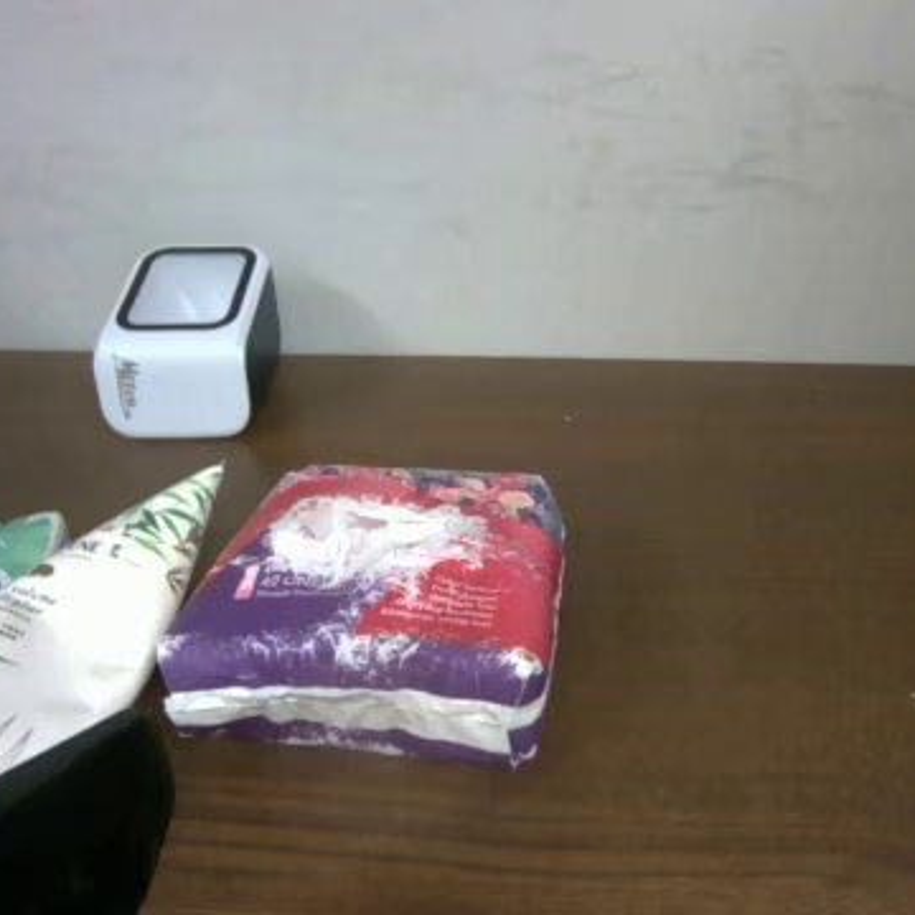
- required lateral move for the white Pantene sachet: left
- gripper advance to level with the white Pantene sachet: 158 mm
